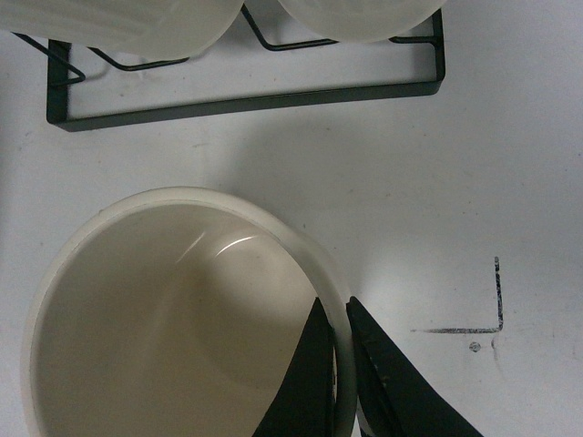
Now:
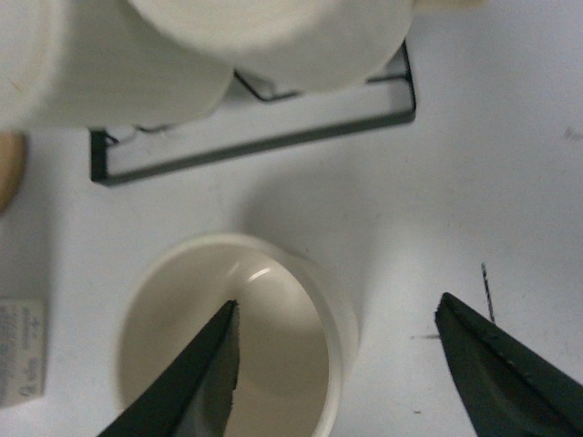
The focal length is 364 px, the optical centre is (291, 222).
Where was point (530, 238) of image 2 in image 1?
[549, 233]
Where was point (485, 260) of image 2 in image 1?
[498, 254]
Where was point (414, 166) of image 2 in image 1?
[433, 143]
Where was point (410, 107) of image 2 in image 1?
[434, 77]
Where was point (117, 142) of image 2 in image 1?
[84, 78]
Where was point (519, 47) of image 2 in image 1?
[560, 23]
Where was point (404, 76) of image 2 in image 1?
[431, 41]
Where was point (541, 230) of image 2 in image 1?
[561, 227]
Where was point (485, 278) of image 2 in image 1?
[498, 272]
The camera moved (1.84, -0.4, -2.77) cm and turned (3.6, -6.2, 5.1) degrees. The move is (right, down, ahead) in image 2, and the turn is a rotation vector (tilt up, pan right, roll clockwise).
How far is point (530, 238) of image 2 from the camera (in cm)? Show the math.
In image 1: (549, 233)
Lens distortion: small
With the camera's turn undone = (549, 233) rotated by (-3.6, 6.2, -5.1) degrees = (615, 231)
Disparity in x = 615 - 530 = 85 px
Pixels from centre = 615 - 291 = 324 px
Depth = (focal length * move right - pixels from centre * move ahead) / disparity = (364 * 1.84 - 324 * (-2.77)) / 85 = (669.76 - (-897.48)) / 85 = 1567.24 / 85 = 18.4 cm
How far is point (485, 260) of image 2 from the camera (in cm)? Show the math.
In image 1: (498, 254)
Lens distortion: small
With the camera's turn undone = (498, 254) rotated by (-3.6, 6.2, -5.1) degrees = (559, 258)
Disparity in x = 559 - 485 = 74 px
Pixels from centre = 559 - 291 = 268 px
Depth = (focal length * move right - pixels from centre * move ahead) / disparity = (364 * 1.84 - 268 * (-2.77)) / 74 = (669.76 - (-742.36)) / 74 = 1412.12 / 74 = 19.1 cm
